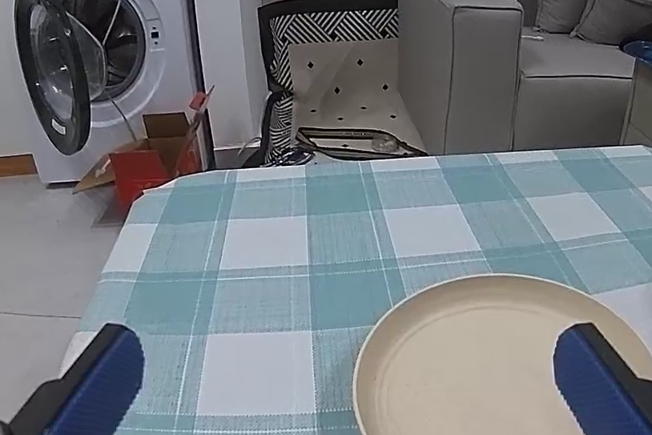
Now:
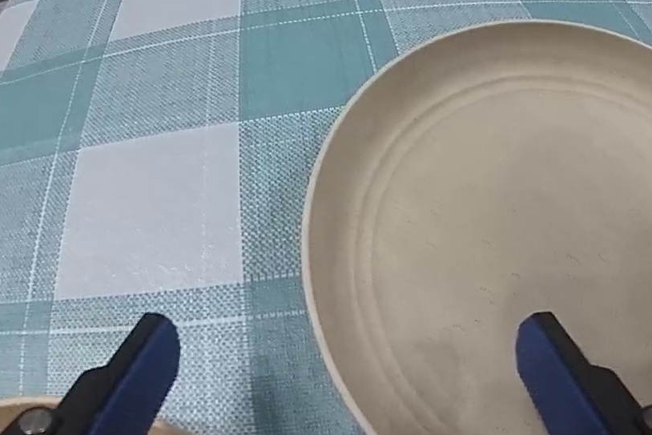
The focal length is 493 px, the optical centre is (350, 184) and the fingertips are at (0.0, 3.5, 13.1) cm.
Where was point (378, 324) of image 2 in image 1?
[390, 430]
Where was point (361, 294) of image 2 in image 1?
[386, 419]
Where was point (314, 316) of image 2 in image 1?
[362, 427]
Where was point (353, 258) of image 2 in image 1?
[378, 399]
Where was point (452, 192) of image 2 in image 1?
[432, 370]
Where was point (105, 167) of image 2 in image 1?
[226, 346]
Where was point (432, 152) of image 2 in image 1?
[421, 350]
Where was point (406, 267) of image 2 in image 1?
[406, 406]
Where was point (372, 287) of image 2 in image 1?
[392, 416]
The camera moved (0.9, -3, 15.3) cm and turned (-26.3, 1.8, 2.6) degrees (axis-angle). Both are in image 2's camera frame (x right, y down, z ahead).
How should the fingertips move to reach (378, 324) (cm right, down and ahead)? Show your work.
Match in image 1: (390, 430)
Lens distortion: too large to triangulate
Depth ≈ 14.3 cm
Right of the camera = (x − centre x) × depth ÷ focal length = (378 − 350) × 14.3 ÷ 493 = 0.8 cm
Down from the camera = (y − centre y) × depth ÷ focal length = (324 − 184) × 14.3 ÷ 493 = 4.1 cm
Offset = (right, down, depth) − fingertips = (0.8, 4.1, 14.3) − (0.0, 3.5, 13.1) = (0.8, 0.6, 1.2) cm
If I closed now, would that point be between the fingertips? maybe
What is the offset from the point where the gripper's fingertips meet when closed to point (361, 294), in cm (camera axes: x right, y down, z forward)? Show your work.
Match in image 1: (386, 419)
Lens distortion: too large to triangulate
Depth ≈ 14.8 cm
Right of the camera = (x − centre x) × depth ÷ focal length = (361 − 350) × 14.8 ÷ 493 = 0.3 cm
Down from the camera = (y − centre y) × depth ÷ focal length = (294 − 184) × 14.8 ÷ 493 = 3.3 cm
Offset = (right, down, depth) − fingertips = (0.3, 3.3, 14.8) − (0.0, 3.5, 13.1) = (0.3, -0.2, 1.7) cm
If I closed now, would that point be between the fingertips? no
